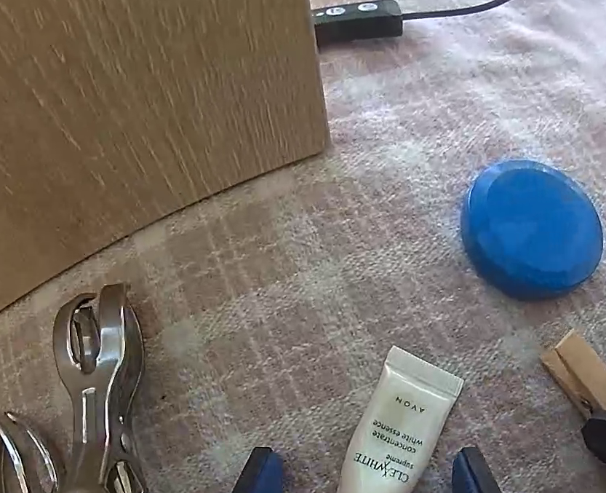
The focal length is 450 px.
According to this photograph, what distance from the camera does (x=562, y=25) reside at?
19.4cm

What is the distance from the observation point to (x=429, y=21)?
0.644ft

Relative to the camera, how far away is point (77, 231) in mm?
143

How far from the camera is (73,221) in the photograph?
14.0 cm

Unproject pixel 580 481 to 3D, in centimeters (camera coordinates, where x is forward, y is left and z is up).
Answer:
(10.3, -8.4, -6.9)

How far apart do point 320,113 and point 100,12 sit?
0.080 metres

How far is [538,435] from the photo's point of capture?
11.1 centimetres

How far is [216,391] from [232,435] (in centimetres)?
1.4

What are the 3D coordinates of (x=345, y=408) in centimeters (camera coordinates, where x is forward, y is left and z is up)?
(12.3, -1.2, -4.6)

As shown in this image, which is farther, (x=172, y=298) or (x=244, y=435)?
(x=172, y=298)

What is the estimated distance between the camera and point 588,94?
0.169 meters

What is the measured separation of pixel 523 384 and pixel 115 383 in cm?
12.2

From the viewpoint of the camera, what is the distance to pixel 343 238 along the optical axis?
0.481ft

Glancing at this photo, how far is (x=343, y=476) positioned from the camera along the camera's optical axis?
0.350ft

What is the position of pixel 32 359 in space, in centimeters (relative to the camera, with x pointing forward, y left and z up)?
(14.1, 10.3, -3.5)

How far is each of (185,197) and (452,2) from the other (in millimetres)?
172

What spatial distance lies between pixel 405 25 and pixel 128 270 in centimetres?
16.3

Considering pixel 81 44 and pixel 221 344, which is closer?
pixel 81 44

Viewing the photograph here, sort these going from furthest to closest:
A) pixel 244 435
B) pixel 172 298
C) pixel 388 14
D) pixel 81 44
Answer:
pixel 388 14
pixel 172 298
pixel 244 435
pixel 81 44

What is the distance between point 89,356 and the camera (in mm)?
120

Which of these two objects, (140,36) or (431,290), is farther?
(431,290)

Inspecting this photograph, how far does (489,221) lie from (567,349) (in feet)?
0.152

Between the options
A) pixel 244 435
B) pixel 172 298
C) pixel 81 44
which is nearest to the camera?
pixel 81 44
